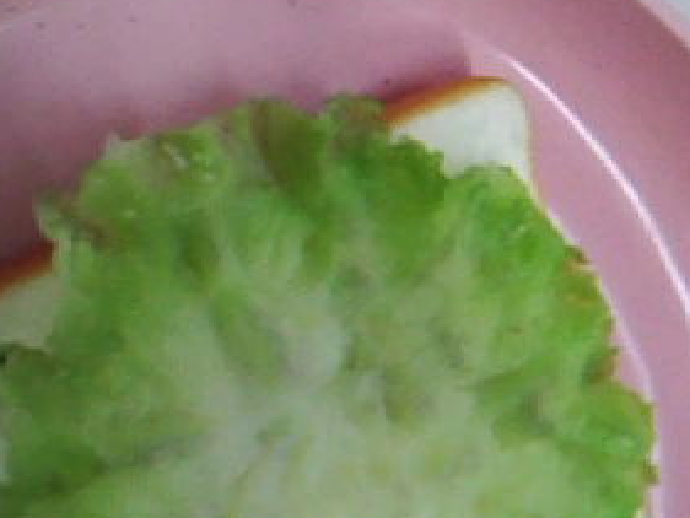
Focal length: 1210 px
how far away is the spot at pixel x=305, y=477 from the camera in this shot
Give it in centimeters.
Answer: 17 centimeters
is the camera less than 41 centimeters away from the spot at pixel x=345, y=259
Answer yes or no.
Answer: Yes
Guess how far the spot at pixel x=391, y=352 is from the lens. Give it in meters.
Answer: 0.17 meters
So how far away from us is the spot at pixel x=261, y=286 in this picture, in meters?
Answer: 0.16 meters
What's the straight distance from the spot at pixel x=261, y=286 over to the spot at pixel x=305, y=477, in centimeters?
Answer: 3 centimeters
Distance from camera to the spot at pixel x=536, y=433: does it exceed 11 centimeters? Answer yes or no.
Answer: Yes
